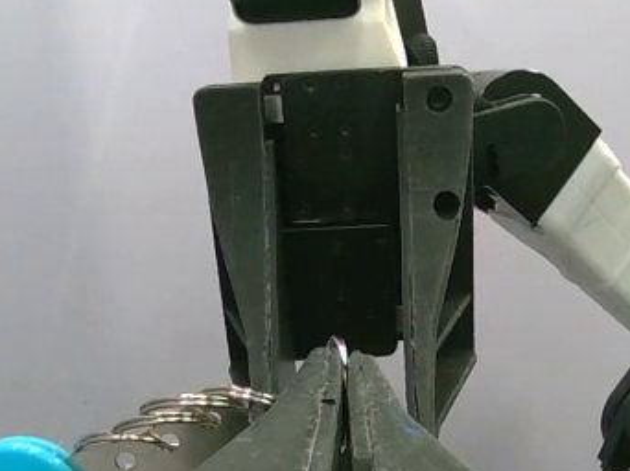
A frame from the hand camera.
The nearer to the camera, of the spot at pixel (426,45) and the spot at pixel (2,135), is the spot at pixel (426,45).
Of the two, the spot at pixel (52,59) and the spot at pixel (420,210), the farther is the spot at pixel (52,59).
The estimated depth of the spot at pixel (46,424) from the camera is 813 millimeters.
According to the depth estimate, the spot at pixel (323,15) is 241 millimeters from the camera.
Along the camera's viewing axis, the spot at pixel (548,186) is 335 millimeters out.
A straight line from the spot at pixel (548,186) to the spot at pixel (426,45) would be 87 millimeters long.
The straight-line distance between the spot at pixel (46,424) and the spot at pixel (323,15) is 707 millimeters.
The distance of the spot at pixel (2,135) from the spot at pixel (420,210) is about 699 millimeters.
